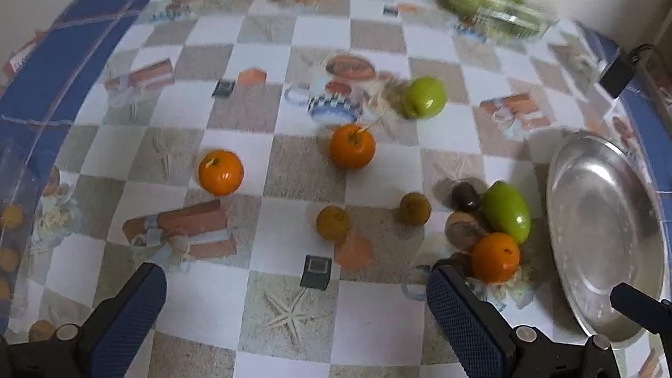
**Question:** Would pulling the small brownish-yellow round fruit at <332, 220> toward the green fruit at <505, 209> mean dragging it to the right in the image?
**Answer:** yes

**Question:** If sunlight bounced off a mirror at the green fruit at <505, 209> and landed on the small brownish-yellow round fruit at <332, 220>, which way in the frame would the reflected light travel, left or right?
**Answer:** left

